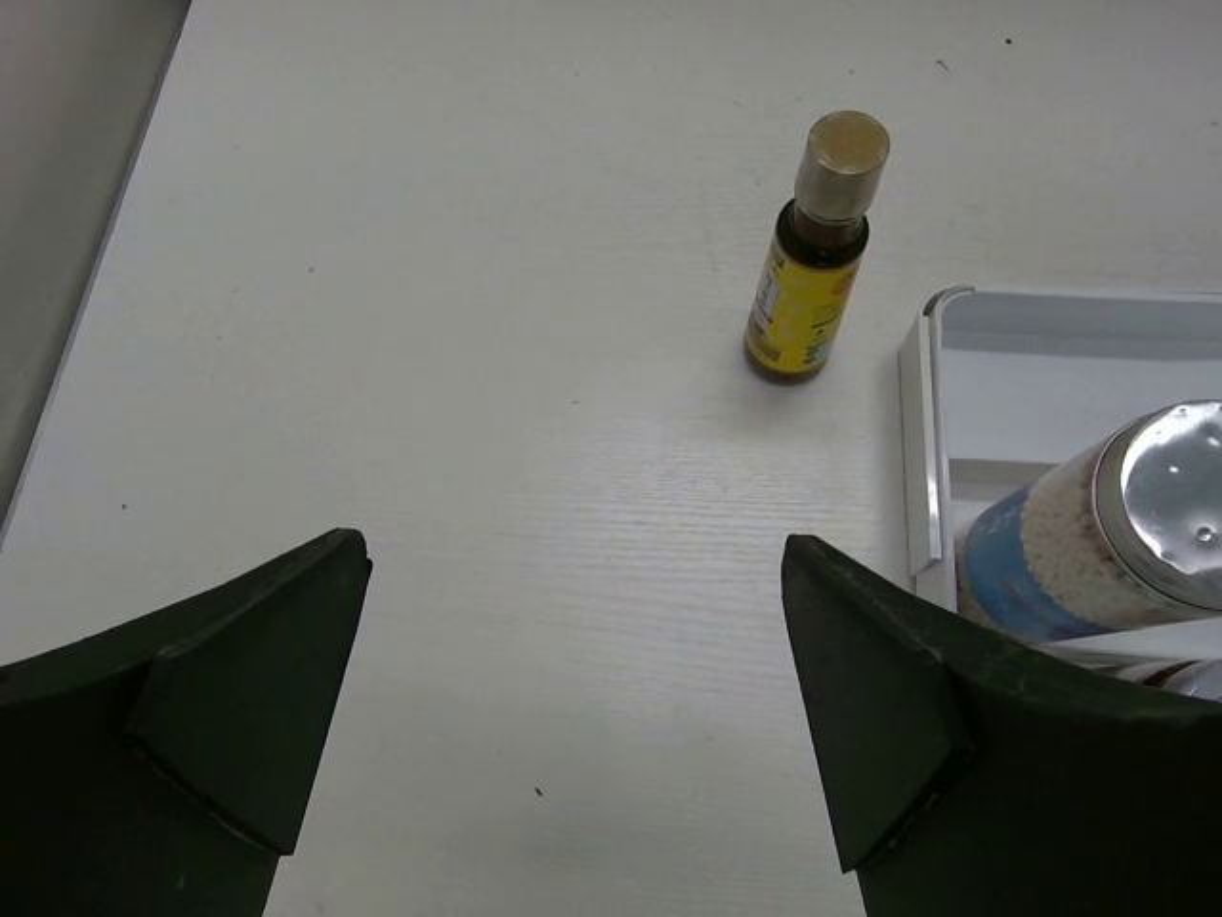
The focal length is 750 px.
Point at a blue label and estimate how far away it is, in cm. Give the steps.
Location: (1012, 597)
Edges: (984, 512), (1058, 639)
Span in pixels = sqrt((1058 - 984)^2 + (639 - 512)^2) = 147 px
Physical span: about 5.3 cm
Distance = focal length * physical span / span in pixels = 750 * 5.3 / 147 = 27.0 cm
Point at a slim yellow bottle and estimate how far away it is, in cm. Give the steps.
Location: (821, 237)
Edges: (775, 232), (860, 261)
Span in pixels = sqrt((860 - 775)^2 + (261 - 232)^2) = 90 px
Physical span: about 3.5 cm
Distance = focal length * physical span / span in pixels = 750 * 3.5 / 90 = 29.2 cm
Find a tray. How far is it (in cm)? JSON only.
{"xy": [1016, 377], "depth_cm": 37.1}
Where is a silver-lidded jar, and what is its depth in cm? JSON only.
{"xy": [1110, 545], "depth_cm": 20.8}
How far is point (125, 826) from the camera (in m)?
0.077
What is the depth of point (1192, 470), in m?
0.201
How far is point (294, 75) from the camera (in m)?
0.491
